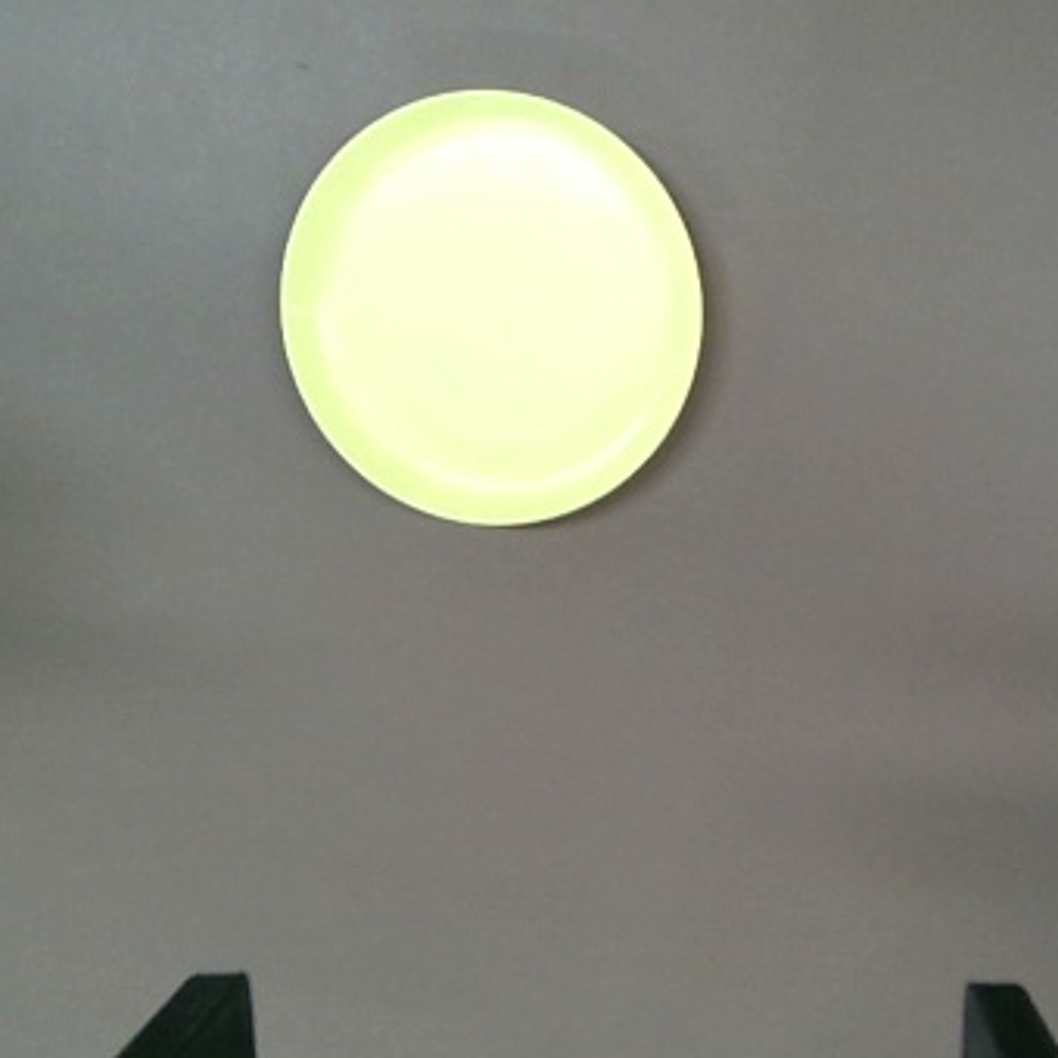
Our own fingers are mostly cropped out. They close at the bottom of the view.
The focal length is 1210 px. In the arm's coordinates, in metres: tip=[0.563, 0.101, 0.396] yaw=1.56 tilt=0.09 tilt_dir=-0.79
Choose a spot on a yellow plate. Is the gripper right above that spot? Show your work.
Yellow plate: pixel (490, 287)
Going straight down, the gripper lands at: (724, 551)
Error right in the image ≈ -0.101 m
Error up in the image ≈ 0.117 m
Image right, in the arm's axes = (cos(yaw), sin(yaw)) = (cos(1.56), sin(1.56)) = (0.011, 1.000)
Image up, in the arm's axes = (-sin(yaw), cos(yaw)) = (-1.000, 0.011)
Move = error right * image right + error up * image up = -0.101 * (0.011, 1.000) + 0.117 * (-1.000, 0.011) = (-0.118, -0.100) m
Target = tip + move = (0.563, 0.101) + (-0.118, -0.100) = (0.445, 0.001) m
Distance to move = sqrt((-0.118)^2 + (-0.100)^2) = 0.155 m
Lined up (within 0.02 m)? 0.155 >= 0.02, so no
